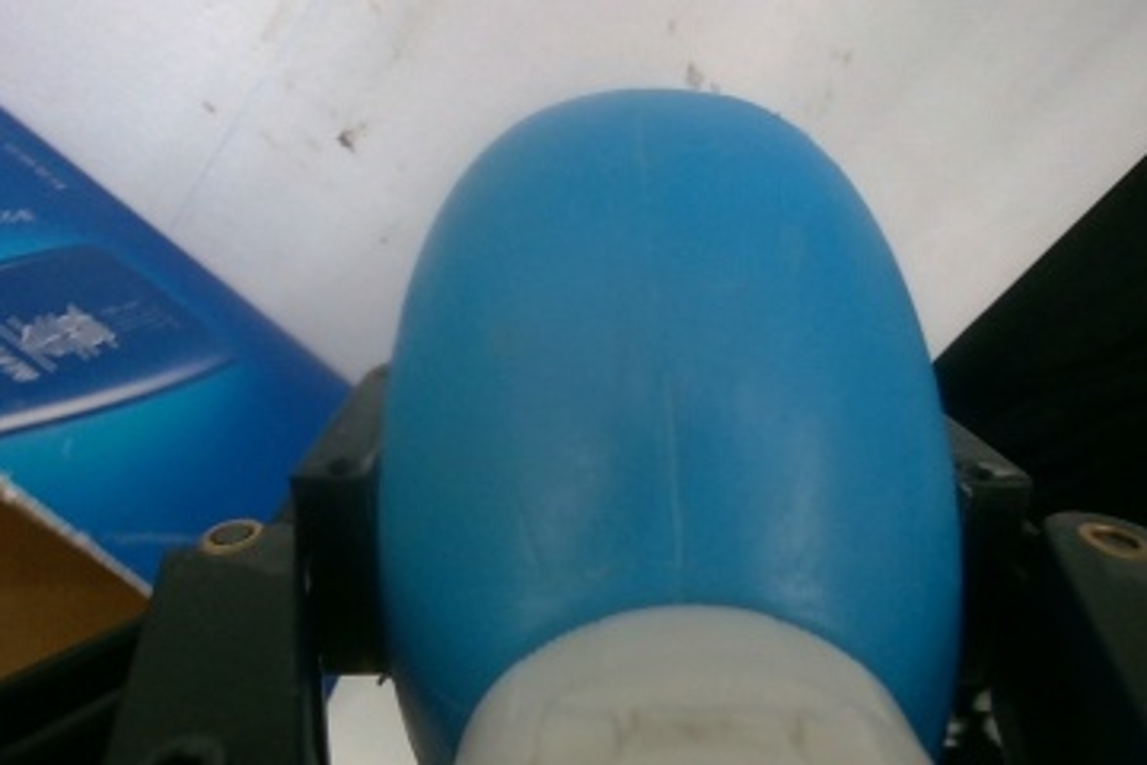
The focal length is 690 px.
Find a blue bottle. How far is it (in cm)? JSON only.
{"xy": [667, 460], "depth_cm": 6.7}
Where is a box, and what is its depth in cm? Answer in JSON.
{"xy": [122, 406], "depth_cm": 20.3}
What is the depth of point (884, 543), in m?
0.067
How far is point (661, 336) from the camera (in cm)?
7.1
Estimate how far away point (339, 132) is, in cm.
28.7
